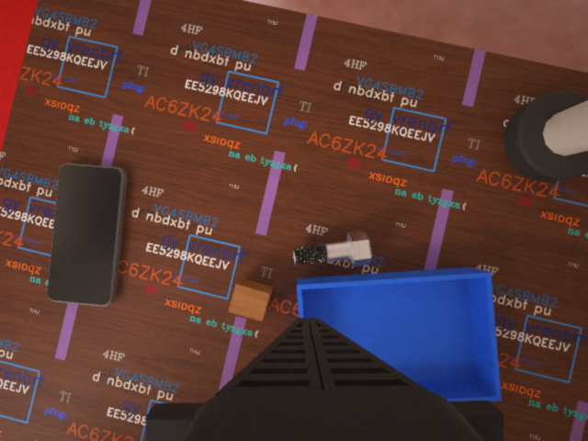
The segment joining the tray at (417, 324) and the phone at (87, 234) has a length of 14.5 inches.
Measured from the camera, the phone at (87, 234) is 10.9 inches away.
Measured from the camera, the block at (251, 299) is 9.9 inches away.
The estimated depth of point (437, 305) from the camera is 10.7 inches.
